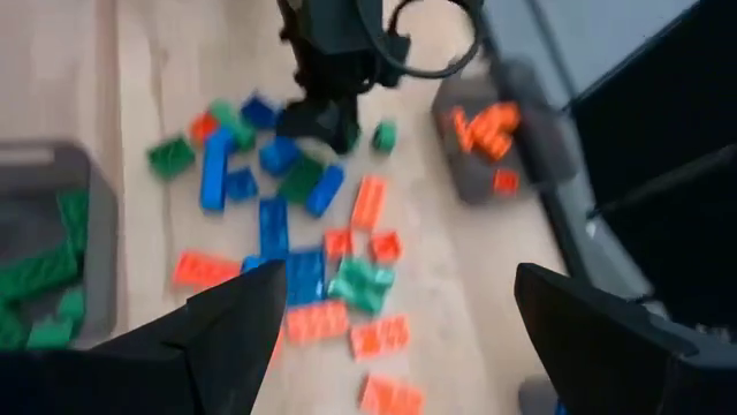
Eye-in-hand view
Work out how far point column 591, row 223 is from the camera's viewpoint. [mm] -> 1591 millimetres.
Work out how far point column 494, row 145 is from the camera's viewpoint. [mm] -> 525 millimetres.
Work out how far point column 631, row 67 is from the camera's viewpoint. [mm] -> 1414 millimetres.
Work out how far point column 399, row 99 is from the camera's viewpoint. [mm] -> 545 millimetres.
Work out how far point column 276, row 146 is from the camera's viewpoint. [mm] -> 451 millimetres.
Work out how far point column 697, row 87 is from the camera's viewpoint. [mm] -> 1199 millimetres.
